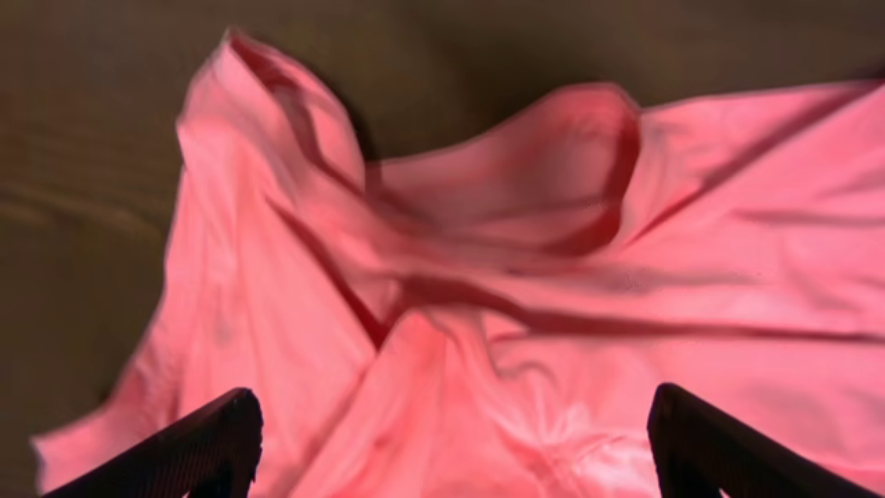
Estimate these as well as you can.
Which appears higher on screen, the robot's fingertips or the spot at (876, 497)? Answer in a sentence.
In the frame, the robot's fingertips appear higher than the spot at (876, 497).
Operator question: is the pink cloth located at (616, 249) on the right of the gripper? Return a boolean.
true
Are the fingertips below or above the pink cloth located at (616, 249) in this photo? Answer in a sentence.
In the photo, the fingertips are below the pink cloth located at (616, 249).
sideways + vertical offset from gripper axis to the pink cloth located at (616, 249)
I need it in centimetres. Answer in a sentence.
It's 9.2 centimetres to the right and 3.4 centimetres down in the gripper's frame.
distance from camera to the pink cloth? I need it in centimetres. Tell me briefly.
The depth of the pink cloth is 24.2 centimetres.
